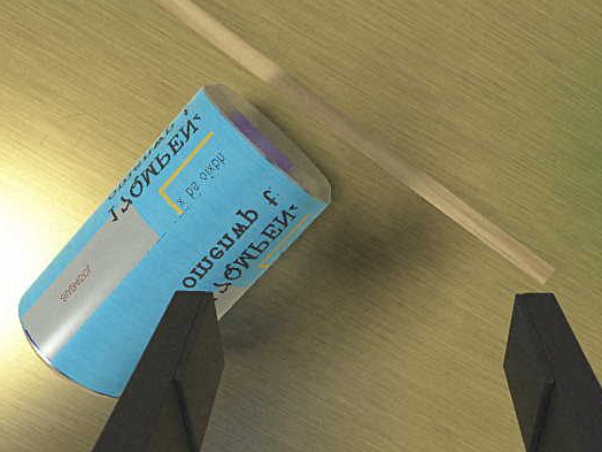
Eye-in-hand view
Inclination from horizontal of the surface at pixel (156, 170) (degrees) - 38 degrees
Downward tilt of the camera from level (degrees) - 79 degrees
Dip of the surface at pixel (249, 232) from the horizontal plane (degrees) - 36 degrees
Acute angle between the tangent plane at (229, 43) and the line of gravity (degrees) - 90 degrees
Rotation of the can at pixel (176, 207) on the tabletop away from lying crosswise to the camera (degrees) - 47 degrees
